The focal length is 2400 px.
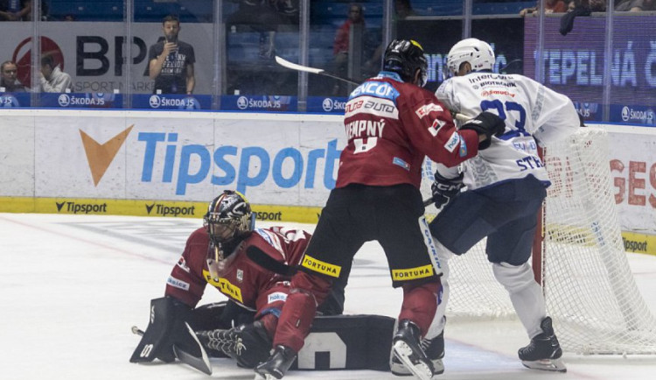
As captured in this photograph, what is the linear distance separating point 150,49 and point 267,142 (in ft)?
5.12

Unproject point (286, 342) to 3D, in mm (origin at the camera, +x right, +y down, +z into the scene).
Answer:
(-141, 517, 8133)

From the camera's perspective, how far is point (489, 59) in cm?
920

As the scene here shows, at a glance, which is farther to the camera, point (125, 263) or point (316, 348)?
point (125, 263)

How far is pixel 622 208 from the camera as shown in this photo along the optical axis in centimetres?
1639

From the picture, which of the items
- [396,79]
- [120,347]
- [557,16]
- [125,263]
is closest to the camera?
[396,79]

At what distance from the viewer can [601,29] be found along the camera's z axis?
17.1m

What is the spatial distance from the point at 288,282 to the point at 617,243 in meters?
2.17

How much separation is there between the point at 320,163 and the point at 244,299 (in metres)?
10.1

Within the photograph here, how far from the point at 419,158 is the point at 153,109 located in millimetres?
11666

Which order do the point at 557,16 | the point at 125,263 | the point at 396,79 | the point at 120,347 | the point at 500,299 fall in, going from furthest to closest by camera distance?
the point at 557,16 > the point at 125,263 > the point at 500,299 > the point at 120,347 > the point at 396,79

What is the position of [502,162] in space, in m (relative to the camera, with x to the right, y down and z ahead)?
(0.64, -0.10, 8.80)

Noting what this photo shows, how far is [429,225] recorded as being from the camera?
9.06 m

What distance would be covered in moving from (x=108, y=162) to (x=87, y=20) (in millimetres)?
1385

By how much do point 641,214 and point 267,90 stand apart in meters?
4.76

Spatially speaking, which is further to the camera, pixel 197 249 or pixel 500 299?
pixel 500 299

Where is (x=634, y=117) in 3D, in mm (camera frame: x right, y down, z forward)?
(2098, -494, 16422)

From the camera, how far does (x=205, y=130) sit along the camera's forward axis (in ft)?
64.4

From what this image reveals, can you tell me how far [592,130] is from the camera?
10.4 metres

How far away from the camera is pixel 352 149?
27.4 ft

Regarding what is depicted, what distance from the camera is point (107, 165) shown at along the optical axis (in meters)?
20.0

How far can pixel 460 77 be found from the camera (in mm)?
9031

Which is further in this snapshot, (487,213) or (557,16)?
(557,16)
